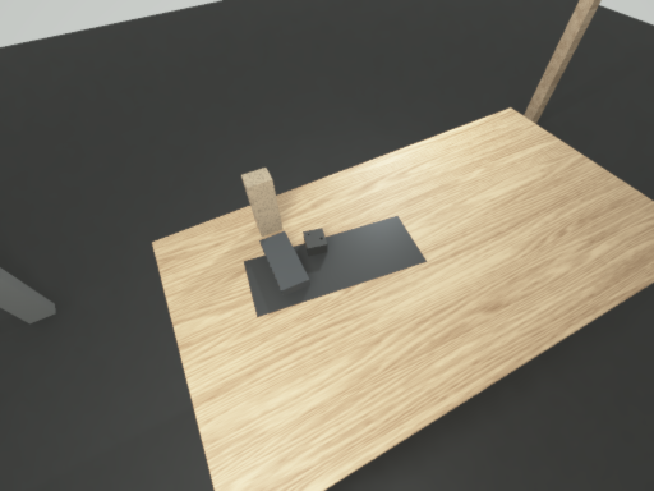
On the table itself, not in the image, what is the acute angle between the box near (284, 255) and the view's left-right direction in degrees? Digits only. 65
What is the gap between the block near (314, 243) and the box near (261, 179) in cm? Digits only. 8.5
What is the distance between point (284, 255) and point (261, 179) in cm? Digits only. 23.3
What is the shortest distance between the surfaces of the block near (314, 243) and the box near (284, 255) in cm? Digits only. 3.5
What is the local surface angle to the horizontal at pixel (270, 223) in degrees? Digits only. 90
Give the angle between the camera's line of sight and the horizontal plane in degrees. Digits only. 54
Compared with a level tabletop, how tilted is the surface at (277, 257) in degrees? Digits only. 0
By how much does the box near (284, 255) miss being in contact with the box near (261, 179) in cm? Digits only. 3.6
